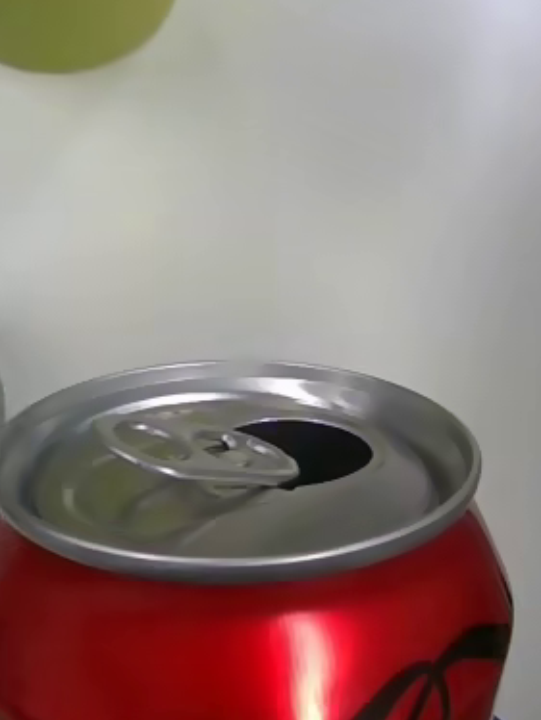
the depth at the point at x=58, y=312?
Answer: 0.437 meters
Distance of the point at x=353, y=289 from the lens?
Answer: 0.472 meters
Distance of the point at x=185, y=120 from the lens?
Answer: 0.485 meters
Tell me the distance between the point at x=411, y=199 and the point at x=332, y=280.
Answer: 0.077 meters
